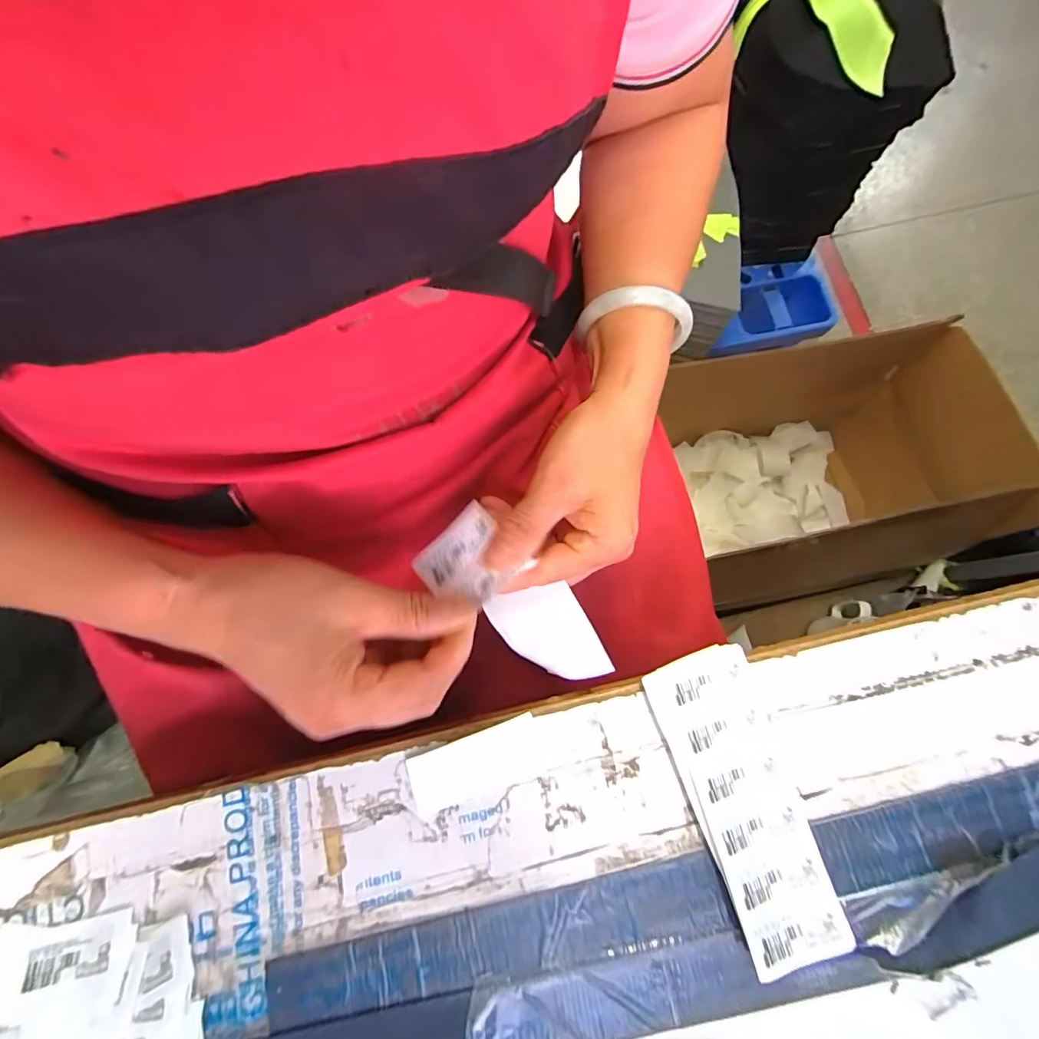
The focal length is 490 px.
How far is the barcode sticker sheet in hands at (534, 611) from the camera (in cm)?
27.7
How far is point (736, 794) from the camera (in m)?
0.26
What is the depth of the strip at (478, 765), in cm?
28.0
